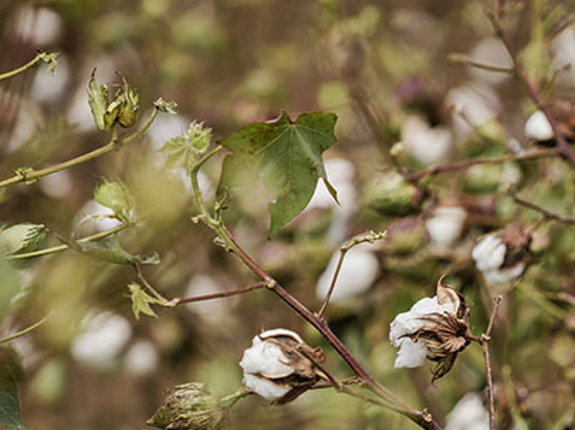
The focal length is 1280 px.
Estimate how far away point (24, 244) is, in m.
0.661
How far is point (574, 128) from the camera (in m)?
0.860
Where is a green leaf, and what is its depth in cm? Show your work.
Location: (281, 161)
Edge pixels: (226, 188), (335, 118)
Size in pixels = sqrt((335 - 226)^2 + (188 - 118)^2) = 130 px
Real size: about 7.0 cm
Depth = focal length * real size / size in pixels = 1280 * 7.0 / 130 = 68.9 cm
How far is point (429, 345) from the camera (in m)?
0.638
